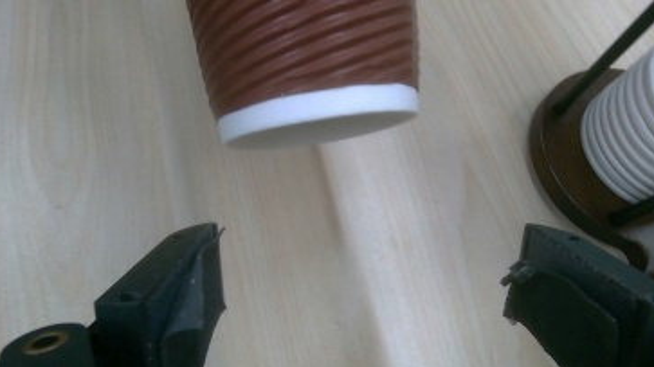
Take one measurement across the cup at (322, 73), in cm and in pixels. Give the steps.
True size ≈ 5.8 cm
Endpoints: (202, 73), (418, 73)
Size in pixels = 418 - 202 = 216 px
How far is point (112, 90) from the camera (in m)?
0.202
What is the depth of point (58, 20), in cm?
21.3
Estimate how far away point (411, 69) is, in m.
0.103
